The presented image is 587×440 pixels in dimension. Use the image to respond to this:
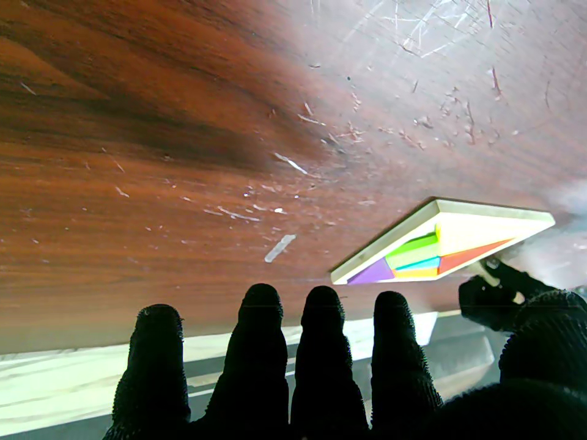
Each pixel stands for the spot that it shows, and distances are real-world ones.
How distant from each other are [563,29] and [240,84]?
127 mm

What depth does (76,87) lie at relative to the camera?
120 millimetres

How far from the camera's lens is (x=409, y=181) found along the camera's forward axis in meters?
0.212

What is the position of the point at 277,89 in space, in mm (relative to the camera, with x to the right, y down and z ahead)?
(-6, -51, 132)

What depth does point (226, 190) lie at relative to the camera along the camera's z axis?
0.192 metres

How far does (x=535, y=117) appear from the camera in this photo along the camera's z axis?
16.9 centimetres

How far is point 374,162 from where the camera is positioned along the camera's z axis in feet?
0.609

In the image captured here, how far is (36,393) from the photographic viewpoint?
0.460 meters

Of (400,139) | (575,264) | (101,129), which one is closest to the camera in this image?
(101,129)

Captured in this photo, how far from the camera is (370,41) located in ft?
0.386

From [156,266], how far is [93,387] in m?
0.338

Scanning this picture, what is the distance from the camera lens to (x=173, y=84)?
4.89 inches

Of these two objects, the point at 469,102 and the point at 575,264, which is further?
the point at 575,264

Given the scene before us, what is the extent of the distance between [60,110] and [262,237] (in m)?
0.151

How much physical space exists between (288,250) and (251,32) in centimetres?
19.7

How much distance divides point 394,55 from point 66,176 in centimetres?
15.2

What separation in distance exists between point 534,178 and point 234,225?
219 mm

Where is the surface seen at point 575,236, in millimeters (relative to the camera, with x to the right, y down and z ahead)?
(359, 21, 396)

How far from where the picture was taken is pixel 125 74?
0.386 feet

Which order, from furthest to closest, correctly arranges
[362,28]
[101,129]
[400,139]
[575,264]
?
[575,264] > [400,139] > [101,129] > [362,28]

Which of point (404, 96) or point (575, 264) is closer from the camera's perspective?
point (404, 96)

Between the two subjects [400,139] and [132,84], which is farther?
[400,139]

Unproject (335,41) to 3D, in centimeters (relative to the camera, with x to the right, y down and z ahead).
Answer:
(1.5, -6.2, 11.6)
